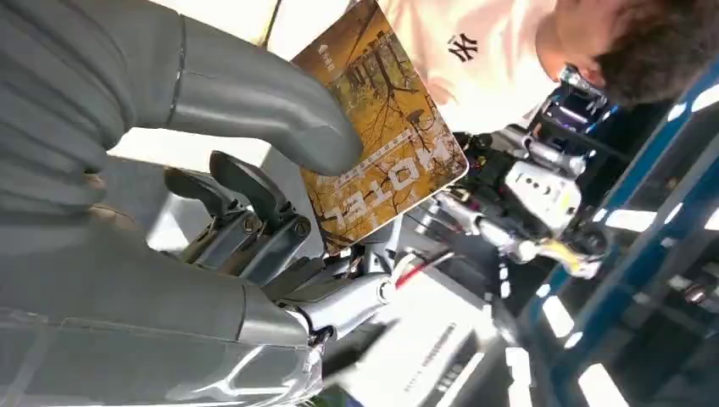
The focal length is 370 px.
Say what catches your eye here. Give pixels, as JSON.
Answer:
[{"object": "card", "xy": [381, 170]}]

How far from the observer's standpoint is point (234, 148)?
0.544 meters

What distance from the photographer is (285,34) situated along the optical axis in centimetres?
52.4

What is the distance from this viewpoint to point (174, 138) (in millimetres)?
447
